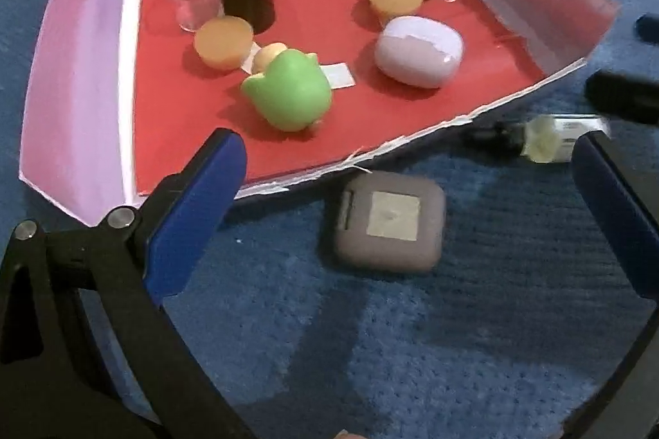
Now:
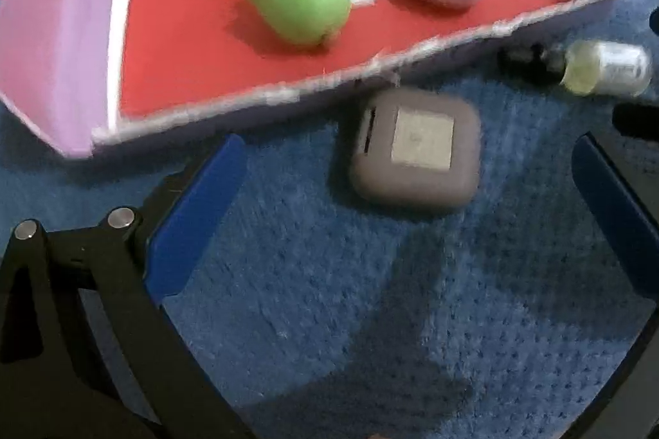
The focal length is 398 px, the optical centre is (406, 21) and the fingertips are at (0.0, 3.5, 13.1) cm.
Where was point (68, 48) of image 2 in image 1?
[83, 133]
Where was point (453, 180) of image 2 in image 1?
[420, 249]
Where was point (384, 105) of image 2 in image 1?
[361, 187]
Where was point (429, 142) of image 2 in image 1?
[399, 219]
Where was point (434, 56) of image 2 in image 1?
[402, 147]
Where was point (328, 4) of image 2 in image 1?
[312, 97]
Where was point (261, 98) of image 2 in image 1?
[257, 190]
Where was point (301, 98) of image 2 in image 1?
[290, 188]
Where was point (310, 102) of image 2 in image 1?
[298, 188]
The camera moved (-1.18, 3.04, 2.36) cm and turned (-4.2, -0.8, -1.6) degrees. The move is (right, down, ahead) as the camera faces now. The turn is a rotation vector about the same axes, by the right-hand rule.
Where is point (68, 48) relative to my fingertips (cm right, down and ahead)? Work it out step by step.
Same point in image 1: (83, 133)
Lens distortion: too large to triangulate
Depth by eye ~ 14.4 cm
Right of the camera ~ -16.8 cm
Down from the camera ~ 1.4 cm
From the fingertips = (right, down, depth) - fingertips = (-16.8, 1.4, 14.4) - (0.0, 3.5, 13.1) = (-16.8, -2.1, 1.3) cm
Would closing now pinch that exact spot? no
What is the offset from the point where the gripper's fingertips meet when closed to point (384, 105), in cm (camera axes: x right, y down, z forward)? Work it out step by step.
Same point in image 1: (361, 187)
Lens distortion: too large to triangulate
Depth by eye ~ 15.2 cm
Right of the camera = (x - centre x) * depth / focal length = (384 - 406) * 15.2 / 398 = -0.8 cm
Down from the camera = (y - centre y) * depth / focal length = (105 - 21) * 15.2 / 398 = 3.2 cm
From the fingertips = (right, down, depth) - fingertips = (-0.8, 3.2, 15.2) - (0.0, 3.5, 13.1) = (-0.8, -0.3, 2.1) cm
Would closing now pinch that exact spot? no
